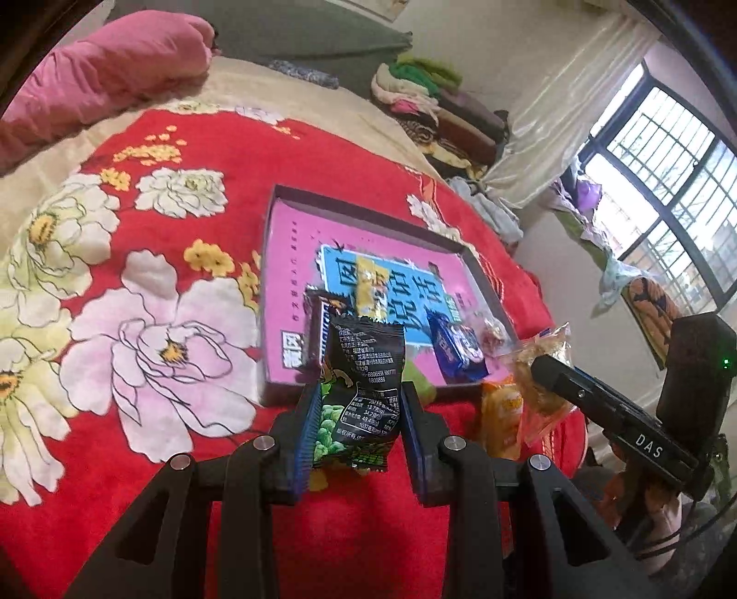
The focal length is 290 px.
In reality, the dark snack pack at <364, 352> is 3.0 cm wide.
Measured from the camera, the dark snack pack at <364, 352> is 10.2 cm away.
